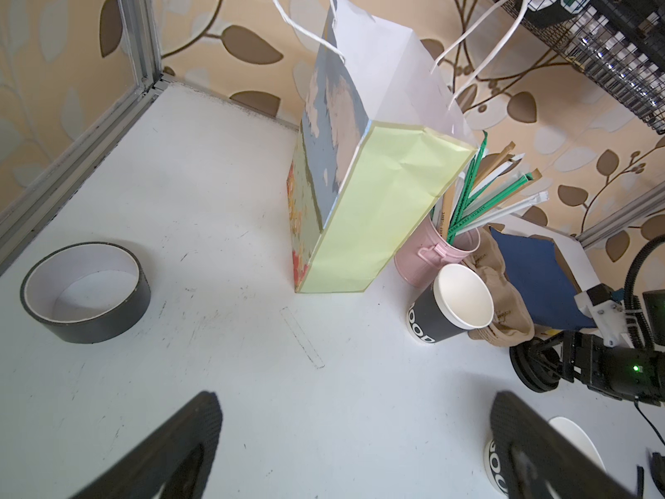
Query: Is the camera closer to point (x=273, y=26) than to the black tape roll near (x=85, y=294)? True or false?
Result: false
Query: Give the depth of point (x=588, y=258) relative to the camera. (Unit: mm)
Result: 790 millimeters
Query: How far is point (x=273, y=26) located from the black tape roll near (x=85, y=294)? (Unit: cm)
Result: 48.0 centimeters
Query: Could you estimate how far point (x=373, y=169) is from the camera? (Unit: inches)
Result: 9.2 inches
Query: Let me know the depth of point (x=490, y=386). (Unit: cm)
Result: 42.2 centimeters
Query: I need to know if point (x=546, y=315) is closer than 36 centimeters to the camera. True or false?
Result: false
